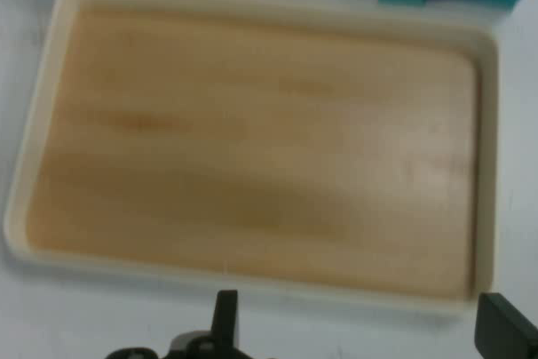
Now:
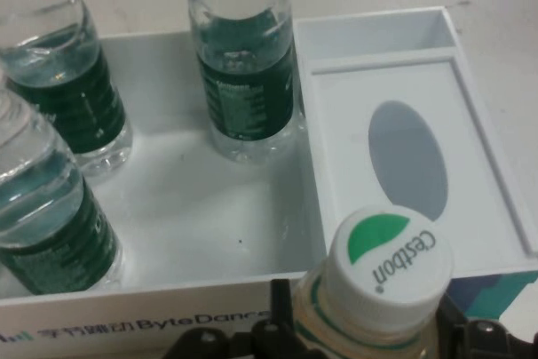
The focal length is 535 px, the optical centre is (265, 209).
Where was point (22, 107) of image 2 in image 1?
out of view
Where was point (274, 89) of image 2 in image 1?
out of view
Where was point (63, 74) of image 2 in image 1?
out of view
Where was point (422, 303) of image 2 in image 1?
out of view
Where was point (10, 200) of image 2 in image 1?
out of view
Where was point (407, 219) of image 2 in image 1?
out of view
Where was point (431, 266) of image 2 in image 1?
out of view
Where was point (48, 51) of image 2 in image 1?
out of view
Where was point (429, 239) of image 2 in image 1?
out of view
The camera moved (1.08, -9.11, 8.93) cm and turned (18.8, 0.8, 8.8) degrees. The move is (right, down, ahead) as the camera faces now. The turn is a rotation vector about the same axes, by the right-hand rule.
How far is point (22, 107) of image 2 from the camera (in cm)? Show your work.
Same point in image 1: out of view, so can't triangulate
Depth: about 23.5 cm
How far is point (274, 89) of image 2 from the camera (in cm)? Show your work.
Same point in image 1: out of view, so can't triangulate
Depth: about 33.6 cm
